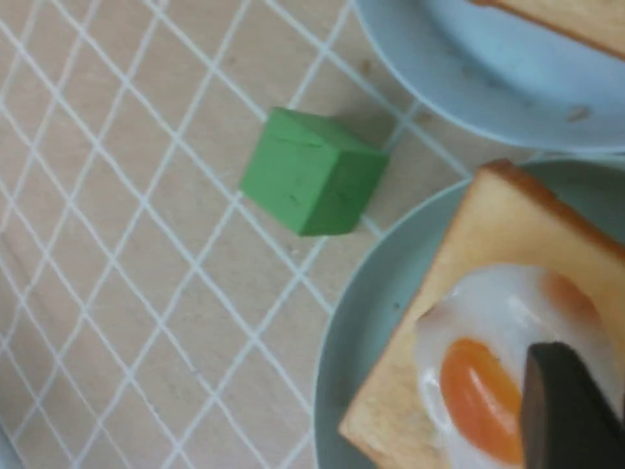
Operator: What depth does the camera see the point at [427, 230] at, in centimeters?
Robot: 19.7 cm.
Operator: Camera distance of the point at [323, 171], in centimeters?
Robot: 20.1 cm.
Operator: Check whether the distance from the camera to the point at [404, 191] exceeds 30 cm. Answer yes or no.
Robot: No.
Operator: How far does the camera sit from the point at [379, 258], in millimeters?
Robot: 204 mm.
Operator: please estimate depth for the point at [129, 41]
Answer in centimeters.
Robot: 31.6 cm.
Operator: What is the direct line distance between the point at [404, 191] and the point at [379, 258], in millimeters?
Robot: 32 mm.
